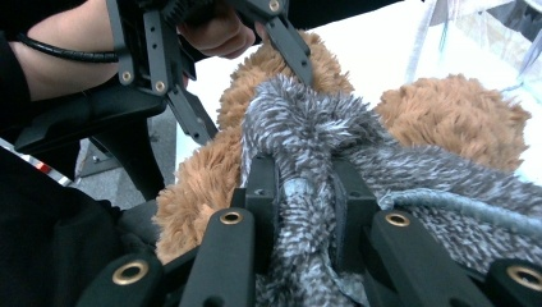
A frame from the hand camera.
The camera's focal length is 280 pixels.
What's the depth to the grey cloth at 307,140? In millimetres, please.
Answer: 95 millimetres.
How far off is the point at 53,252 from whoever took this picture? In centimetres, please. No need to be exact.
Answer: 32 centimetres.
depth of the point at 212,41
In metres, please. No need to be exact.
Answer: 0.19 metres.
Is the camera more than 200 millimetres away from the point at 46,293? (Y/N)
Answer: Y.
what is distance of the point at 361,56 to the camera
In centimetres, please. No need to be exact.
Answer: 48 centimetres.
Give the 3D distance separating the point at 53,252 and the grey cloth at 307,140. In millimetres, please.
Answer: 364 millimetres.
